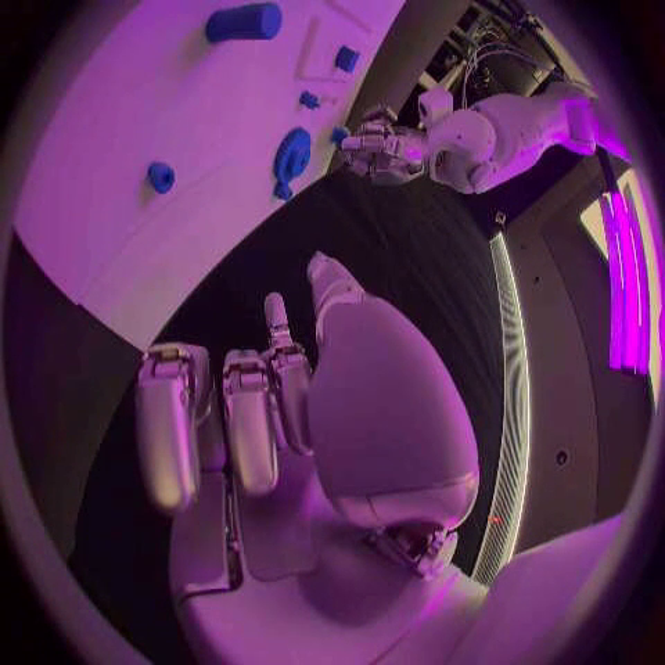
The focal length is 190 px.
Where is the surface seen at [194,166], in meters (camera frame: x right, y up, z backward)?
(-0.095, 0.095, -0.093)

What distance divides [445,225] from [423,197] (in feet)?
0.845

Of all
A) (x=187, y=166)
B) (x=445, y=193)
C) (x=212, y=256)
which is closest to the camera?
(x=187, y=166)

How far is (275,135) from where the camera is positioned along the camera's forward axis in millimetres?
148

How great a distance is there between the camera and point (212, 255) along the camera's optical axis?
18.6cm

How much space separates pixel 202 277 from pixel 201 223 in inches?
2.60

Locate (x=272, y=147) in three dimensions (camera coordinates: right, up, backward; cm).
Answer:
(-6.0, 16.0, -15.8)

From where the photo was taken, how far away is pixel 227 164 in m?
0.123

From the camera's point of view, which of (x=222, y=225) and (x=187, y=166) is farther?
(x=222, y=225)

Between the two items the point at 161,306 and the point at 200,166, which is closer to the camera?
the point at 200,166

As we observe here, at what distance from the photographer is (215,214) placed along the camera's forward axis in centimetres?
15.0

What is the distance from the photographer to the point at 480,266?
132.3 centimetres

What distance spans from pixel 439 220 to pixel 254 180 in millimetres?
1557

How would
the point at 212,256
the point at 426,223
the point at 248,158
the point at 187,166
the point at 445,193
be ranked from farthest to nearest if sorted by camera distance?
the point at 445,193 > the point at 426,223 > the point at 212,256 > the point at 248,158 > the point at 187,166

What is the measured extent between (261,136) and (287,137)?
43 millimetres

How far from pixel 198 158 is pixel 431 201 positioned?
1732mm

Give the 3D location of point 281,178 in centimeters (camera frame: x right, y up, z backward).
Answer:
(-5.6, 15.3, -19.7)

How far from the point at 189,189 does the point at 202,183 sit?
15 mm

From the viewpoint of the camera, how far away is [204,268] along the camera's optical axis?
7.26 inches

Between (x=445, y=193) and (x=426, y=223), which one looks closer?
(x=426, y=223)

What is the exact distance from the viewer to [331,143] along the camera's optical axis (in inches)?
10.31

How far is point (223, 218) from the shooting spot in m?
0.166

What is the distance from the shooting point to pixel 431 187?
54.86 inches
